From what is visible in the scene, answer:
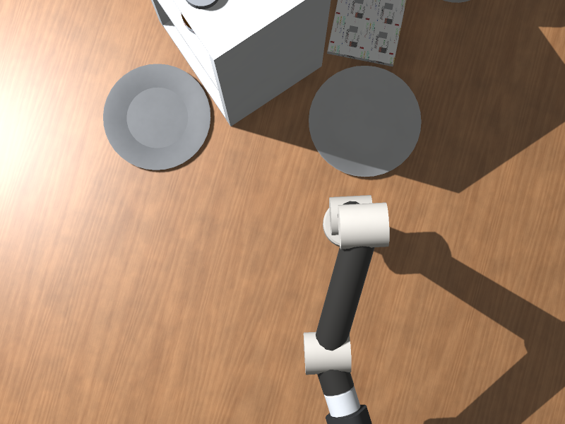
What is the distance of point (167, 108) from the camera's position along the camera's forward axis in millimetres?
2543

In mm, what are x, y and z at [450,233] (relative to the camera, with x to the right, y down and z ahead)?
(348, 45, 2520)

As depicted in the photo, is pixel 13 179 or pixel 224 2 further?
pixel 13 179

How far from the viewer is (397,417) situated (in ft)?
8.141

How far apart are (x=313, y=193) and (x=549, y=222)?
49.1 centimetres

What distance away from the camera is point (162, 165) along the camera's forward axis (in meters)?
2.520

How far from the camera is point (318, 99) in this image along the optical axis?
253.1cm

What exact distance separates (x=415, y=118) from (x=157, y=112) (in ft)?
1.766

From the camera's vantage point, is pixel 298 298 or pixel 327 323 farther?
pixel 298 298

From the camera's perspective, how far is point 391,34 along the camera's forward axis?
2541mm

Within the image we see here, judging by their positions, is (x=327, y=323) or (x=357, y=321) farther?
(x=357, y=321)

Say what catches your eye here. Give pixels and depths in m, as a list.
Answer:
- plate (364, 121): 2.540 m

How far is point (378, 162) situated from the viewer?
8.276 feet

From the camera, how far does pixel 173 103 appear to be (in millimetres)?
2544

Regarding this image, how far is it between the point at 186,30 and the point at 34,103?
0.472 m

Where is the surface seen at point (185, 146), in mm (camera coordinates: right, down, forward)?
(-202, -136, 2528)

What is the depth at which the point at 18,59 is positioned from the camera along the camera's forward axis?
2.558m

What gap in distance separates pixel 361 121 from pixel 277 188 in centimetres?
22.5
